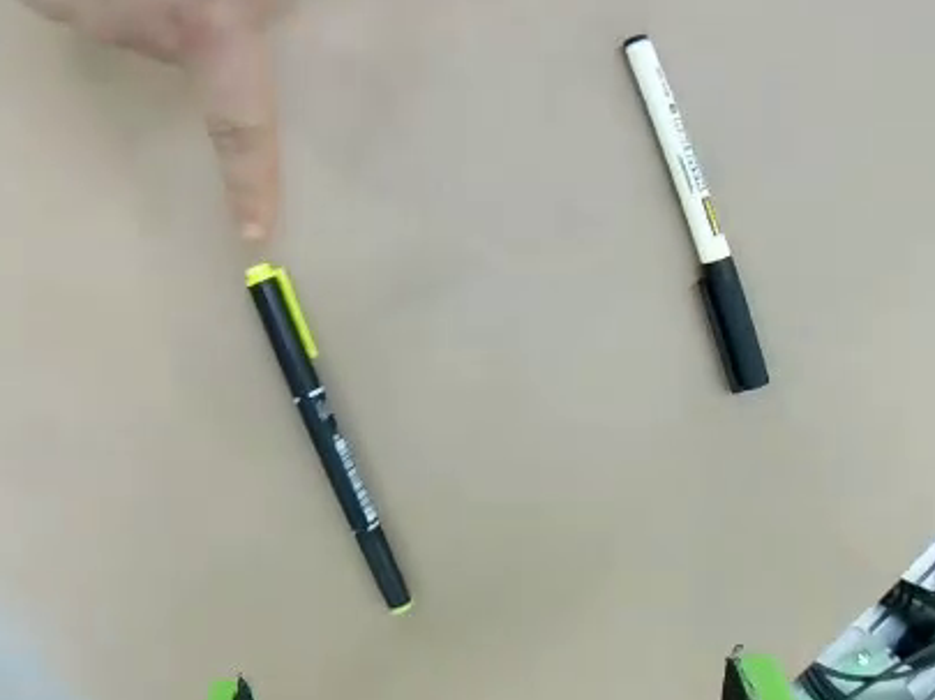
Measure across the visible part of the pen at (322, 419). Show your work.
Real size ≈ 13.3 cm
Edge pixels: (261, 265), (399, 610)
Apparent size = sqrt((399 - 261)^2 + (610 - 265)^2) = 372 px
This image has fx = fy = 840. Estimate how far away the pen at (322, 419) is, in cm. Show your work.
Depth = focal length * real size / apparent size = 840 * 13.3 / 372 = 30.0 cm
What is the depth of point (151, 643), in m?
0.30
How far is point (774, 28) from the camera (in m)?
0.29
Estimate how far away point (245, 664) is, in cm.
30.5
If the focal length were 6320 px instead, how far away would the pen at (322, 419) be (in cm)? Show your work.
Depth = focal length * real size / apparent size = 6320 * 13.3 / 372 = 226.0 cm
